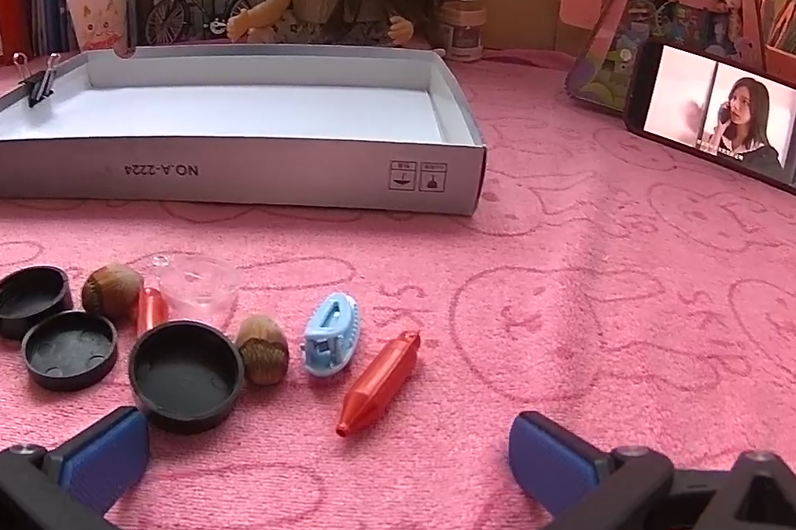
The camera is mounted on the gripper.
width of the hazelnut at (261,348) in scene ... 1.4 cm.
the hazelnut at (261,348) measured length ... 2.3 cm.
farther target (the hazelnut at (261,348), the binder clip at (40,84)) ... The binder clip.
